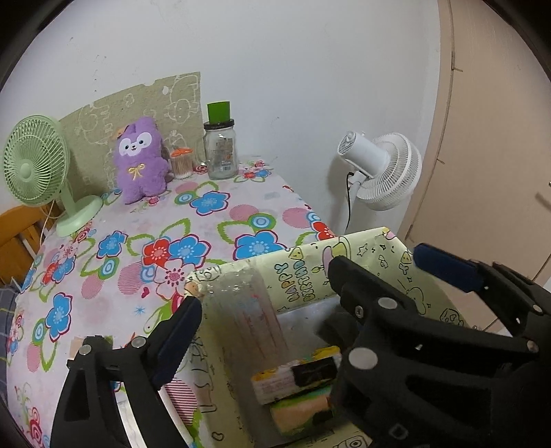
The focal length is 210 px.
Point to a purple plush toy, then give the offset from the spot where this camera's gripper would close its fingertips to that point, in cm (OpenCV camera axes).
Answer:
(139,160), offset (-32.1, -22.1, 26.0)

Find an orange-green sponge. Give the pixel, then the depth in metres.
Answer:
(303, 408), 0.107 metres

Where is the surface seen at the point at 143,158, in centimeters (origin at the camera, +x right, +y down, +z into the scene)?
(-31.3, -19.3, 39.5)

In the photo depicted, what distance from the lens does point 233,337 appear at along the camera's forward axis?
0.505 ft

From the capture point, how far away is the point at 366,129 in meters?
0.704

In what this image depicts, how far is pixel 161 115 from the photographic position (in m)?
0.439

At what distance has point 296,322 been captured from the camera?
0.215 meters

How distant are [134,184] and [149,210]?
8.5cm

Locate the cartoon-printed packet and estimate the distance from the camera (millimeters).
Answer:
(292, 377), 128 millimeters

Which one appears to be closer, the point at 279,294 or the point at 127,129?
the point at 279,294

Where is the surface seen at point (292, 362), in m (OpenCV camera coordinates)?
(0.011, 0.091, 0.139)

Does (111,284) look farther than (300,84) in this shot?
No

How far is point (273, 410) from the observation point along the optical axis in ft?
0.358

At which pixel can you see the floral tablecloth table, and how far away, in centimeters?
(137, 241), 32.1 centimeters

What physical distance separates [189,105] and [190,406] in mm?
630

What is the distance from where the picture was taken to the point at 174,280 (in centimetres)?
26.4

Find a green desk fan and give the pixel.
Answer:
(38,169)

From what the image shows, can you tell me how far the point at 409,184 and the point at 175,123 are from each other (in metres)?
0.696

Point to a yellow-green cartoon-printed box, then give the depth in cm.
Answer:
(303, 279), 19.1 cm

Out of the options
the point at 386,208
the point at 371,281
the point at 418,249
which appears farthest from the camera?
the point at 386,208

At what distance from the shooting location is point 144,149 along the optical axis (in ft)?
1.299

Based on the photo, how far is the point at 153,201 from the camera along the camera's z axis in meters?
0.421

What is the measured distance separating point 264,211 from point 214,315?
0.263m
